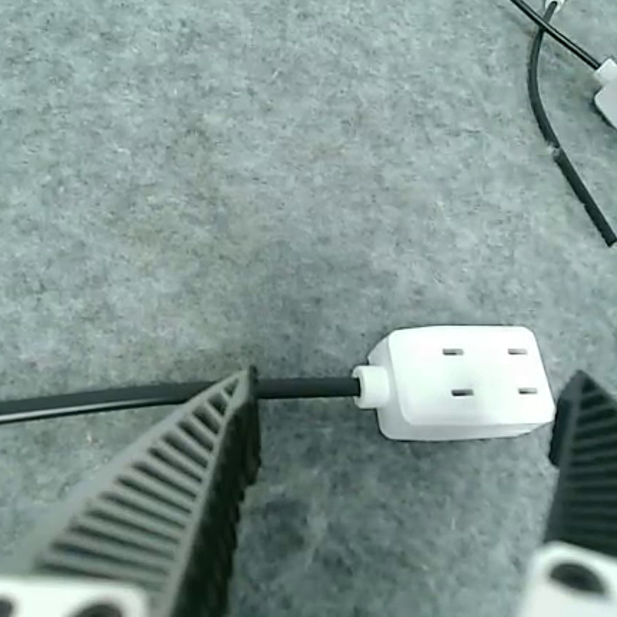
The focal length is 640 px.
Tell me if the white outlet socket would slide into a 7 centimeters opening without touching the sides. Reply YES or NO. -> YES
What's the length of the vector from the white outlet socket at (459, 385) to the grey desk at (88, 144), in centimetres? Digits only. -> 13.2
